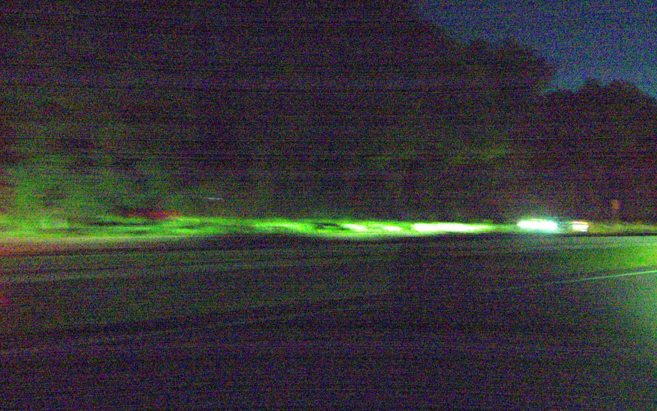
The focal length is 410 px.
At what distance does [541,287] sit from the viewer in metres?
7.87

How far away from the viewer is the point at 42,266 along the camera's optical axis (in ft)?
16.3

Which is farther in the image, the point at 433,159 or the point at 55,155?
the point at 433,159

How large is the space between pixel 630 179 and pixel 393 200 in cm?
3753

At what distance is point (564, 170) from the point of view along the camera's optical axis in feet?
169

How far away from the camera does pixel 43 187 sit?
2176 centimetres

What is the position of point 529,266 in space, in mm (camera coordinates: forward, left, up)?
(9285, -4554, -1335)

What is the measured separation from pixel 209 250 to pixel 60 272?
1798mm

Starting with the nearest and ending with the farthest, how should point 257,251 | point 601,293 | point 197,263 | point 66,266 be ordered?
1. point 66,266
2. point 197,263
3. point 257,251
4. point 601,293

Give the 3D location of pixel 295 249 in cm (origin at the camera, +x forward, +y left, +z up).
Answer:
(658, 54, -68)

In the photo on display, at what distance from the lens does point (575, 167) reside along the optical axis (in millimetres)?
50759

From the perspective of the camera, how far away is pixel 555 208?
42774 mm

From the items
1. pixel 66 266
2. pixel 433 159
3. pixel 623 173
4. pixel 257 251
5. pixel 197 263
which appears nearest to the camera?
pixel 66 266

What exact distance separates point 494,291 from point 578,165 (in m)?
52.1

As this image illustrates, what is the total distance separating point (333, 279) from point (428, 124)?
2041cm

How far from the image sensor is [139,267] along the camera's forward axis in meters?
5.47

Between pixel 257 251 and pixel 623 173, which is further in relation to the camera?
pixel 623 173

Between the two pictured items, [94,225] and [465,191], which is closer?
[94,225]

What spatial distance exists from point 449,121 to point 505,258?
73.7ft

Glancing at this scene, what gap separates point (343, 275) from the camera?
7.19 meters

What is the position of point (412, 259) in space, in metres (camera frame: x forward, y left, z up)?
(8.20, -1.67, -1.03)

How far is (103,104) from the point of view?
1834 cm

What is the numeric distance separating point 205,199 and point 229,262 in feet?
70.2
